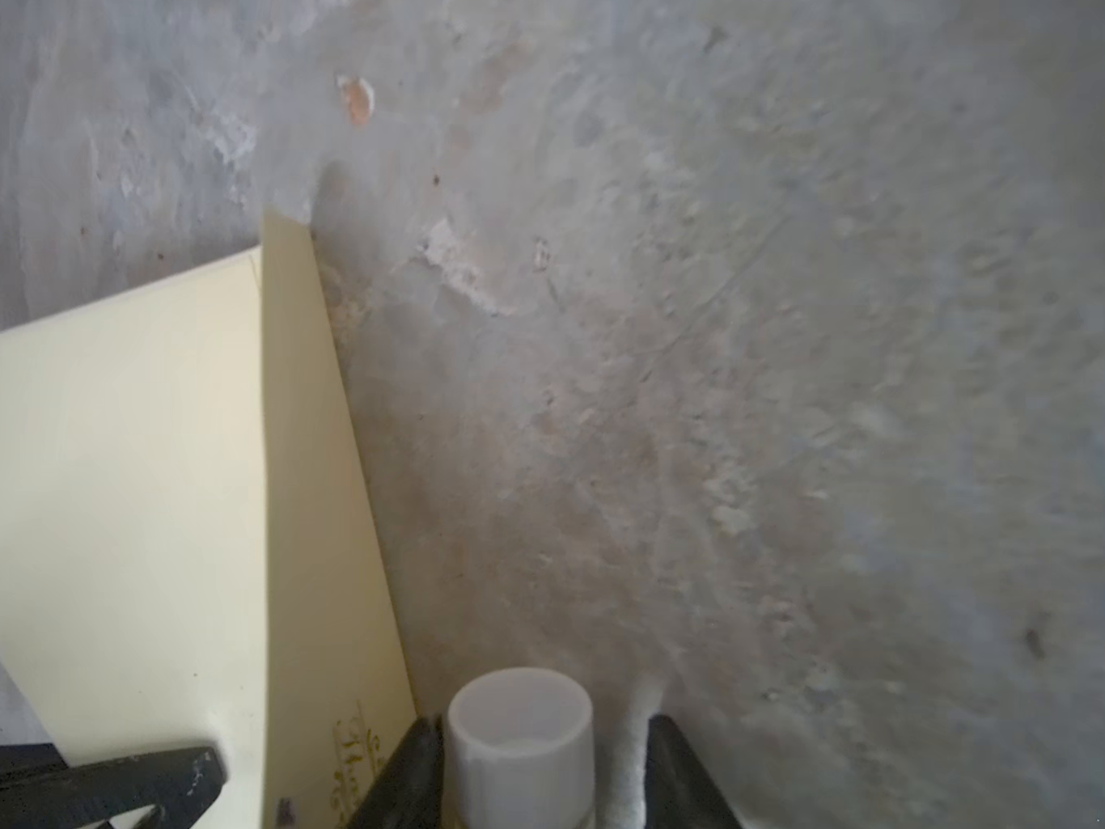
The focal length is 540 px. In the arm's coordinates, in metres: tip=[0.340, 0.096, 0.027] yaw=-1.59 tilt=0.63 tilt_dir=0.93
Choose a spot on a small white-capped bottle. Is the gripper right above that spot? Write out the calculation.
Small white-capped bottle: pixel (521, 748)
Going straight down, the gripper lands at: (524, 751)
Offset right in the picture ≈ 0.006 m
Offset up in the picture ≈ 0.009 m
Picture right, in the arm's axes = (cos(yaw), sin(yaw)) = (cos(-1.59), sin(-1.59)) = (-0.019, -1.000)
Picture up, in the arm's axes = (-sin(yaw), cos(yaw)) = (1.000, -0.019)
Move = offset right * picture right + offset up * picture up = 0.006 * (-0.019, -1.000) + 0.009 * (1.000, -0.019) = (0.009, -0.006) m
Goal = tip + move = (0.340, 0.096) + (0.009, -0.006) = (0.349, 0.090) m
Distance to move = sqrt(0.009^2 + (-0.006)^2) = 0.011 m
Lined up (within 0.02 m)? 0.011 < 0.02, so yes
